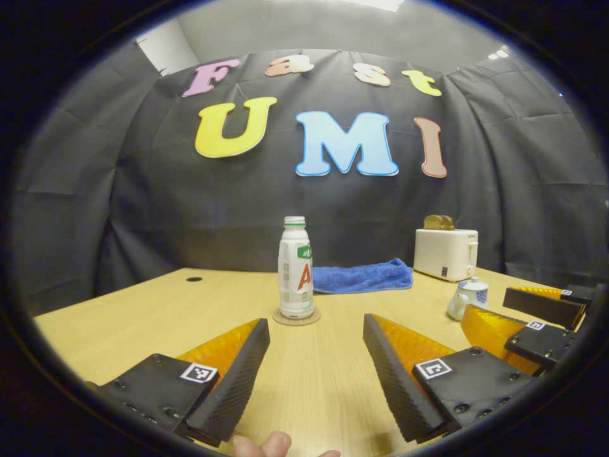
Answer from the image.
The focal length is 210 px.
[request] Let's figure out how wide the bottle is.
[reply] 5.9 cm
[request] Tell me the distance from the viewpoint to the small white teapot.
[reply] 26.1 cm
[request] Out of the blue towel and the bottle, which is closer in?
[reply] the bottle
